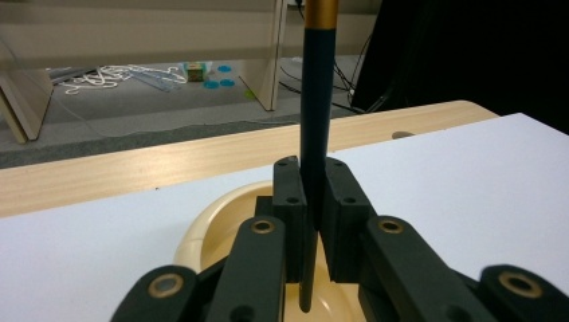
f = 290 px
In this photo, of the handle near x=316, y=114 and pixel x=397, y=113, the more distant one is pixel x=397, y=113.
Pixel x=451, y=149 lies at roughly 39 cm from the camera.
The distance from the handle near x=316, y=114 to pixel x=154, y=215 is 21 cm.
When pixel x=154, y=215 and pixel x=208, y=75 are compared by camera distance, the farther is pixel x=208, y=75.
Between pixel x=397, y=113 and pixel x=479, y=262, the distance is 31 cm.
